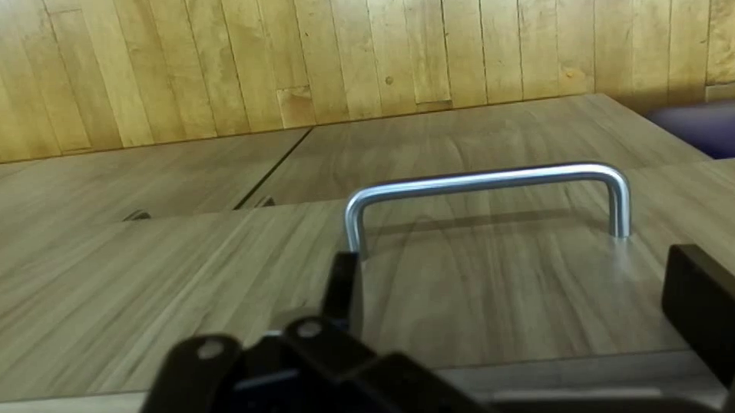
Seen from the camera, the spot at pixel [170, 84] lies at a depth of 91.4 cm.
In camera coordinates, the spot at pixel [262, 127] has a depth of 92.0 cm.
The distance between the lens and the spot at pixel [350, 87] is 88.5 cm.
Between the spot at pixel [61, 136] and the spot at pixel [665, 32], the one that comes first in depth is the spot at pixel [665, 32].
